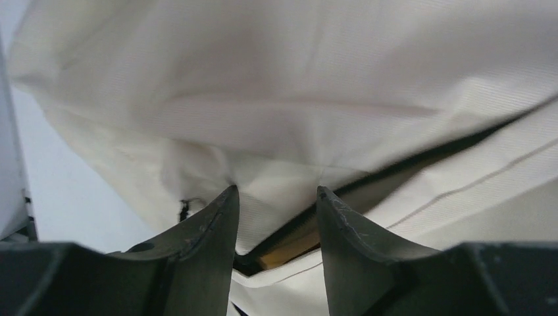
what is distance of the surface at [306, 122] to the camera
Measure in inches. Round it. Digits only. 6
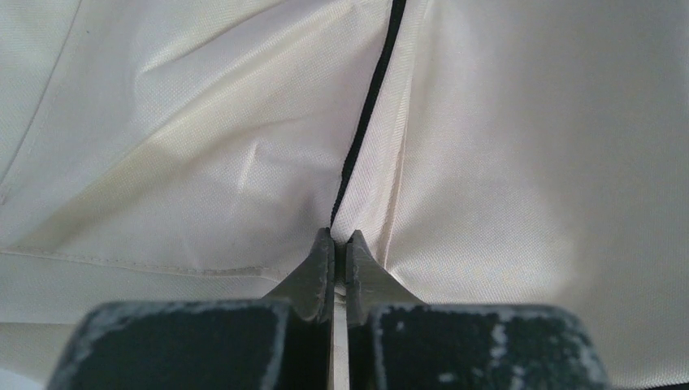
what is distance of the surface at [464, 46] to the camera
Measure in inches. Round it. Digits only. 7
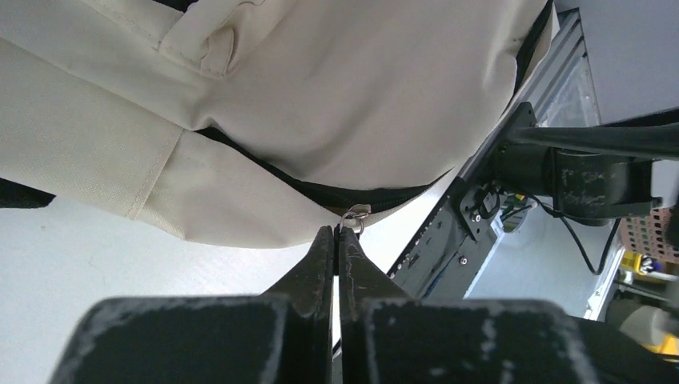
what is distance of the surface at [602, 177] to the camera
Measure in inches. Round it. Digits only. 13
